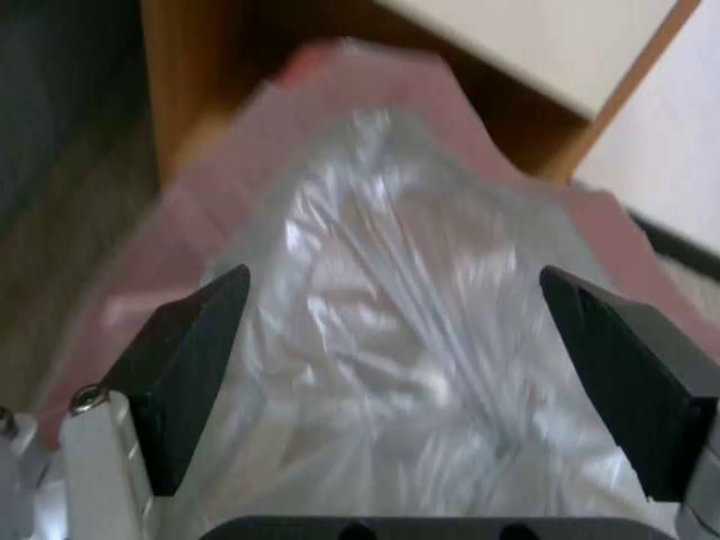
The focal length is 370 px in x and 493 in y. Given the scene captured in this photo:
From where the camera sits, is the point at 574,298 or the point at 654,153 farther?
the point at 654,153

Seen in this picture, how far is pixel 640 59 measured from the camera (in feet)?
0.874

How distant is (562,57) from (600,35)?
0.081ft

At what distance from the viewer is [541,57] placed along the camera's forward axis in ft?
0.905

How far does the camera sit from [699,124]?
61.5 cm

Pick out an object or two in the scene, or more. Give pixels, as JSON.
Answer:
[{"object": "bag", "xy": [390, 361]}]

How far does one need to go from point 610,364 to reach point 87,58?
55.6 cm

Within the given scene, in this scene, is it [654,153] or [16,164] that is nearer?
[16,164]

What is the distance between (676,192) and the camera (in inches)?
27.30

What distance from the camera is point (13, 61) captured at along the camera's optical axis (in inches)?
13.29

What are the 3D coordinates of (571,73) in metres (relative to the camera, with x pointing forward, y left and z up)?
(0.279, -0.161, 0.113)

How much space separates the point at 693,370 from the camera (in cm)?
7.6

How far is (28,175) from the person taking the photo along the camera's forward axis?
1.279 ft

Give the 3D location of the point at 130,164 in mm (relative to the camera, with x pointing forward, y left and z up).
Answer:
(468, 298, 102)

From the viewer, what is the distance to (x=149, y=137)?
0.494 meters

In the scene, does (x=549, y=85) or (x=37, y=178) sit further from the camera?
(x=37, y=178)

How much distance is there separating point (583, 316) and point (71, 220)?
505 millimetres

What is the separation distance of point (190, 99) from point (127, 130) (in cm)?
14.1
